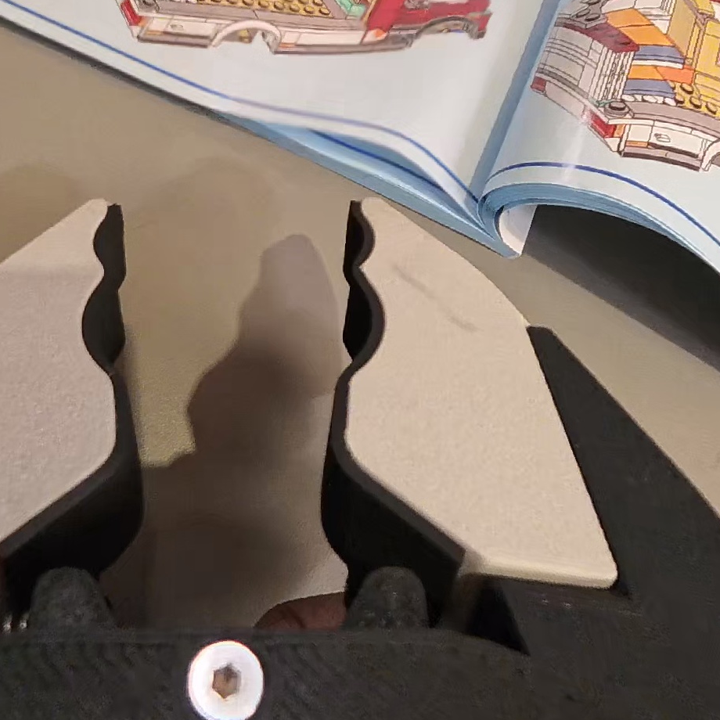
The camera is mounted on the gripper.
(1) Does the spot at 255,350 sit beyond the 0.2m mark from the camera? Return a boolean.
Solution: false
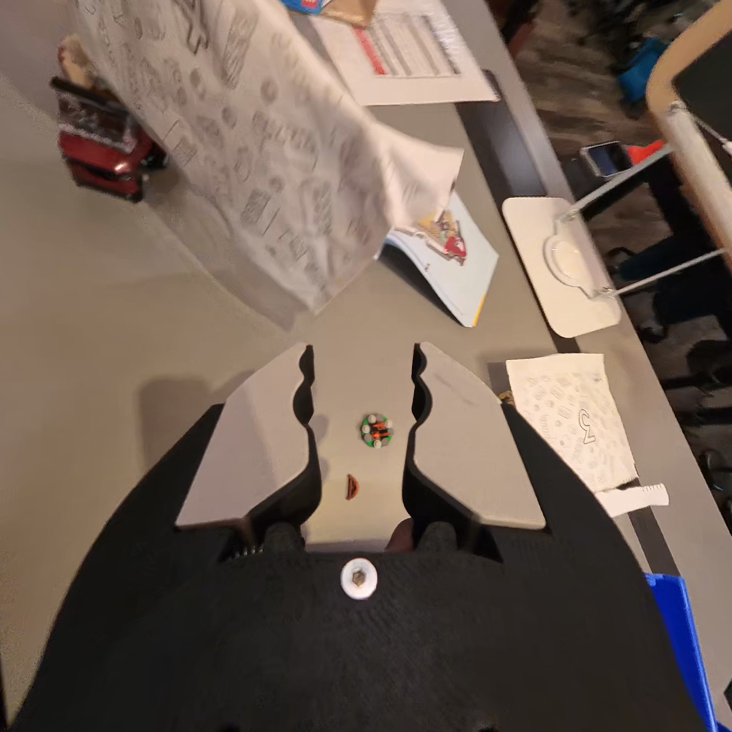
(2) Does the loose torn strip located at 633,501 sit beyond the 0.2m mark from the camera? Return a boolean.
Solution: true
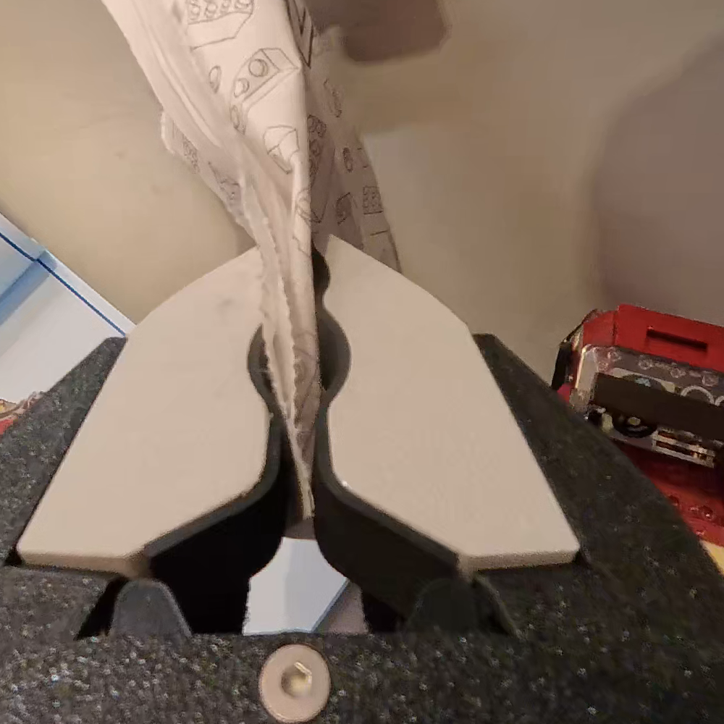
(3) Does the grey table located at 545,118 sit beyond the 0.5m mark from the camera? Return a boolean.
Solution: false
